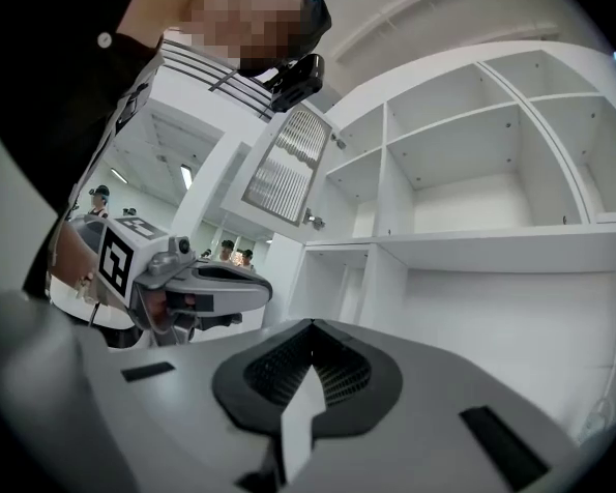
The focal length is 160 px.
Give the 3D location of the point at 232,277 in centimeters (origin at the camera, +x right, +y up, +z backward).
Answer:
(-8.9, -3.6, -17.4)

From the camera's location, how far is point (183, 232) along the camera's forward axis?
1.203 metres

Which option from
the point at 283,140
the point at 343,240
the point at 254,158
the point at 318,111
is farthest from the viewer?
the point at 318,111

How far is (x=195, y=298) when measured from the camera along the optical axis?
0.418 ft

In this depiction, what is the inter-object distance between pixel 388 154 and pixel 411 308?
477 mm

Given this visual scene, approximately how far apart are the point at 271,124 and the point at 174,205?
565.3 centimetres

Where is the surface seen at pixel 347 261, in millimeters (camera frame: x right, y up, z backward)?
(138, -53, -538)

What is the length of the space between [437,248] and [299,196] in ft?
1.492

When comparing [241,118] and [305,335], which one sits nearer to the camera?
[305,335]

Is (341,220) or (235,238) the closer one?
(341,220)

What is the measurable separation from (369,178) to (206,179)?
4.847 feet

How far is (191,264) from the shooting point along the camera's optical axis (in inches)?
6.50

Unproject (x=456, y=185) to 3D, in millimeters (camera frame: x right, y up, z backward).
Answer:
(507, 209, -390)

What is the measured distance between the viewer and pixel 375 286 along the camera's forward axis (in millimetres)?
331

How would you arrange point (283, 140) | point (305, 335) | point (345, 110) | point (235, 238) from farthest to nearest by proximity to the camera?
point (235, 238), point (345, 110), point (283, 140), point (305, 335)

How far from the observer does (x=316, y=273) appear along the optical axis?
574mm

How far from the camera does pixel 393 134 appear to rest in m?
0.453

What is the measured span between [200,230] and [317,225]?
5670mm

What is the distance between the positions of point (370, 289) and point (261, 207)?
38.9 cm

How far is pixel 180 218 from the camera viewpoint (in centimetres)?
118.7

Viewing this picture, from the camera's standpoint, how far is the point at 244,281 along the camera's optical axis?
0.159 metres

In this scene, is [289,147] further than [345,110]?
No

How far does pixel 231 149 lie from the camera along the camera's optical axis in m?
1.418
